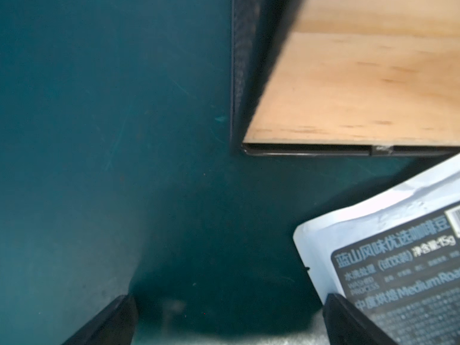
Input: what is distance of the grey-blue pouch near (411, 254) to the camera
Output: Approx. 9cm
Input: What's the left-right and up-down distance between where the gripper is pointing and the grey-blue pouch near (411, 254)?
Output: 8cm right, 2cm up
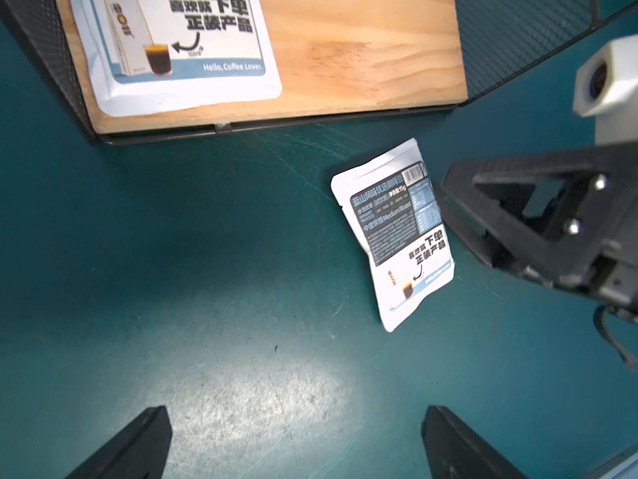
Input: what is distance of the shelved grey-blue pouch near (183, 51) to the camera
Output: Approx. 14cm
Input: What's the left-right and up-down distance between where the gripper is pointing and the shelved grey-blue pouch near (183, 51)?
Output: 6cm left, 11cm up
